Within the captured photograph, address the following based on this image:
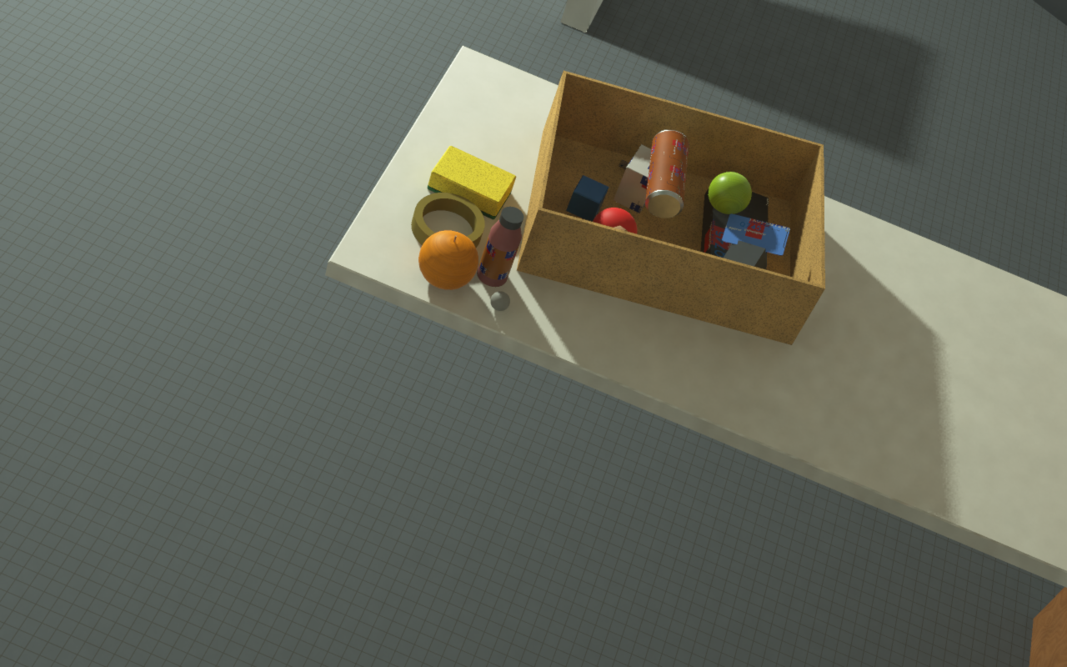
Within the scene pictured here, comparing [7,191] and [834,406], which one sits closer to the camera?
[834,406]

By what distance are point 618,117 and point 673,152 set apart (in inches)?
5.64

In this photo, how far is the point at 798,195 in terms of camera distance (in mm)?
2236

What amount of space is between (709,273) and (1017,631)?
124.7cm

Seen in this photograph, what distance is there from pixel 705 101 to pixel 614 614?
1498mm

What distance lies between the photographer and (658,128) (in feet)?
7.224

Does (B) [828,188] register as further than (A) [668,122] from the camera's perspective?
Yes

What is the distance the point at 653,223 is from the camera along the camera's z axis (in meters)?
2.163

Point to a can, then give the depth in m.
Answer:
(667, 174), 2.058 m

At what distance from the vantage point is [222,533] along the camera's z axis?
252.6 centimetres

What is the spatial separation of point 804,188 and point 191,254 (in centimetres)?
127.8

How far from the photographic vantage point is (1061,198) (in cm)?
373.9

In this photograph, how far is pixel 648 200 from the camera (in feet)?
6.728

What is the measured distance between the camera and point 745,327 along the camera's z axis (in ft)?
6.765

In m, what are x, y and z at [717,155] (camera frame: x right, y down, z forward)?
(0.275, -0.267, 2.225)

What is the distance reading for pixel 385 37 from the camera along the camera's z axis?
3.487 metres

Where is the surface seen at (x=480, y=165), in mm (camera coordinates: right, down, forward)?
(-75, -238, 2104)

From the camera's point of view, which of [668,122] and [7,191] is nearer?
[668,122]
